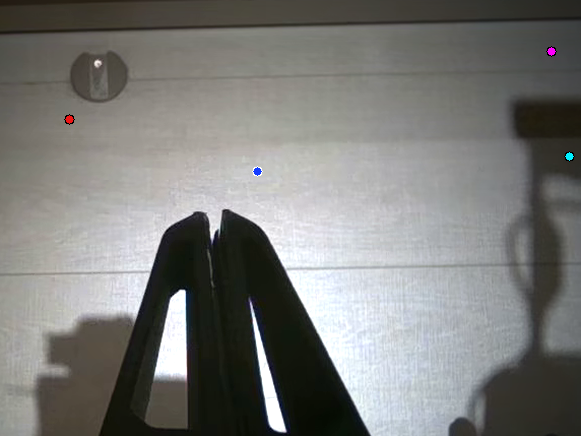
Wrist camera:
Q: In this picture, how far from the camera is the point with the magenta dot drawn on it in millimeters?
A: 749 mm
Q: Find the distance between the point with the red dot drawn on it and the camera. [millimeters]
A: 648 mm
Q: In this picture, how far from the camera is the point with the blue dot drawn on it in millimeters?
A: 670 mm
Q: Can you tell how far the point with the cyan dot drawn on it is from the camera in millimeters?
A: 727 mm
